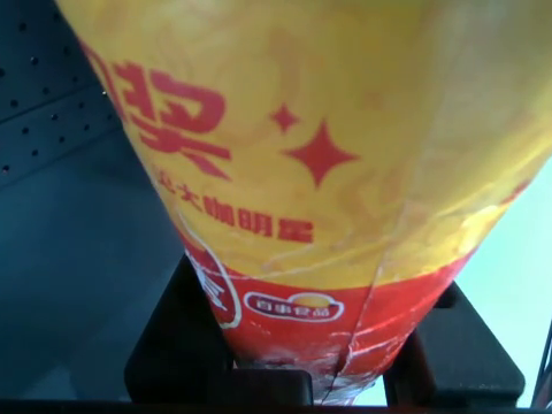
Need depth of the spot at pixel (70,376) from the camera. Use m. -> 0.207 metres
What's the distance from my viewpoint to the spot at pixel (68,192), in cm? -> 28.4 centimetres
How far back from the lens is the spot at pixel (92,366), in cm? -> 21.2 centimetres
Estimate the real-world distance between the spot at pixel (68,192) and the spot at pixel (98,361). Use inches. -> 5.2 inches
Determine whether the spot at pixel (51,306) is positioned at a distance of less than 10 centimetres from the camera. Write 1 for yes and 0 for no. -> 0
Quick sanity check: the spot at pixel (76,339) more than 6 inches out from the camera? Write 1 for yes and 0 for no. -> 1
